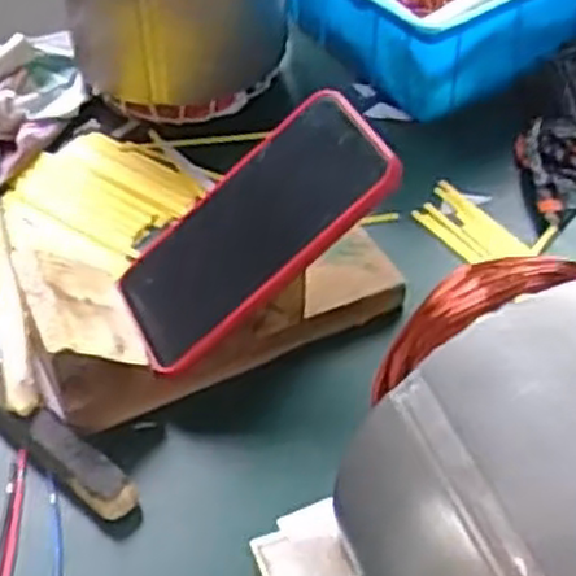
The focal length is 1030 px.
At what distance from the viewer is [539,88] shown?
720mm

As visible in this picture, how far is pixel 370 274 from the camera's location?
1.961 ft

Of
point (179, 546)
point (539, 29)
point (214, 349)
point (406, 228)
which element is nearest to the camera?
point (179, 546)

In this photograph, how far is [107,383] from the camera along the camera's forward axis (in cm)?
52.9

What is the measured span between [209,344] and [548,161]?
0.912 ft

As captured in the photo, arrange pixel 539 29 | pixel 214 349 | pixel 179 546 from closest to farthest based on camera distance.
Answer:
pixel 179 546
pixel 214 349
pixel 539 29

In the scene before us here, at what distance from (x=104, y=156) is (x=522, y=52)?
31.0 cm

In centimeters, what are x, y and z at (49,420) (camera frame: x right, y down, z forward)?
(-12.2, 6.8, 53.1)

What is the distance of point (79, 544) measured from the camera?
51.2 centimetres

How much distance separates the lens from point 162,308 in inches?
22.85

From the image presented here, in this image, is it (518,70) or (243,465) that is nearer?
(243,465)

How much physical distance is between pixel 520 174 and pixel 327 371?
21.3cm

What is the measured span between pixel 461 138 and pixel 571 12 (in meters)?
0.130

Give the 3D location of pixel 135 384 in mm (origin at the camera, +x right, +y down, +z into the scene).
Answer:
(-79, 50, 539)

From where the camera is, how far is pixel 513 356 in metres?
0.340

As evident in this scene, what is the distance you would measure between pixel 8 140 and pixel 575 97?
391mm

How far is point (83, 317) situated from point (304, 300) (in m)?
0.123

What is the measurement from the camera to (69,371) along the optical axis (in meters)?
0.512

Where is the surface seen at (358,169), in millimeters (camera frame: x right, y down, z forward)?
(37, -63, 545)

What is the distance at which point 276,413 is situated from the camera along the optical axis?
567 mm

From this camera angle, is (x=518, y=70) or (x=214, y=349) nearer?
(x=214, y=349)

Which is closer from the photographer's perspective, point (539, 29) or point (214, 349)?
point (214, 349)

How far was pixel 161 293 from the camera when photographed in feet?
1.904
